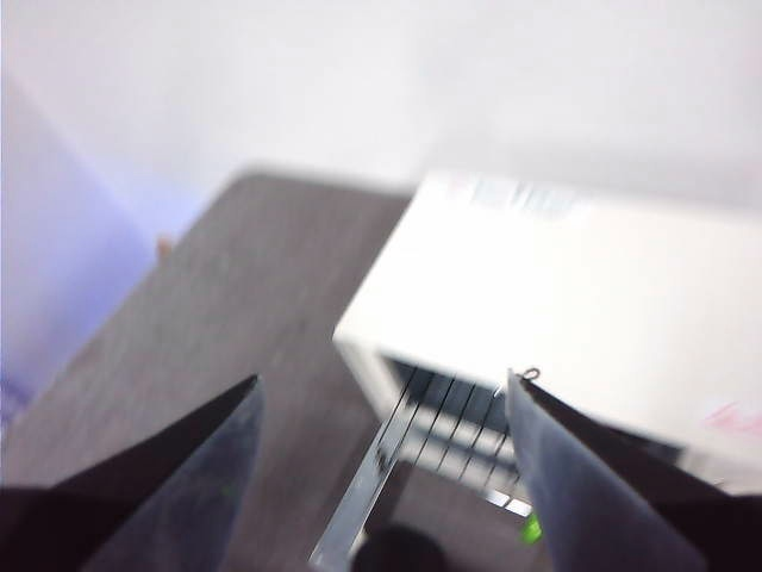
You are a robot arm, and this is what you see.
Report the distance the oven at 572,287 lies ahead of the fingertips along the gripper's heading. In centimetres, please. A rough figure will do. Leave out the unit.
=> 30
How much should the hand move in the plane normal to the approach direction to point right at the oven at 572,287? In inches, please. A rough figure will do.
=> right: 6, down: 4
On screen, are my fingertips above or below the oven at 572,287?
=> below
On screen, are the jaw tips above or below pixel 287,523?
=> above
